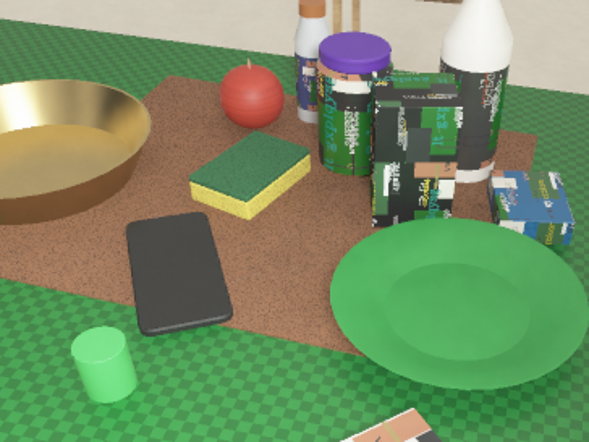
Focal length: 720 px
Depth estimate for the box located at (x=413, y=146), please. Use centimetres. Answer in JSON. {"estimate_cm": 66.2}
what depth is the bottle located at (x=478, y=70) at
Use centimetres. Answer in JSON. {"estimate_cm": 70.4}
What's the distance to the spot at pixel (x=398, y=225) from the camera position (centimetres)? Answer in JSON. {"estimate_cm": 68.0}
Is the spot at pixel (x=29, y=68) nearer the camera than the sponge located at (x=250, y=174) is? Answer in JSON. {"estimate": false}
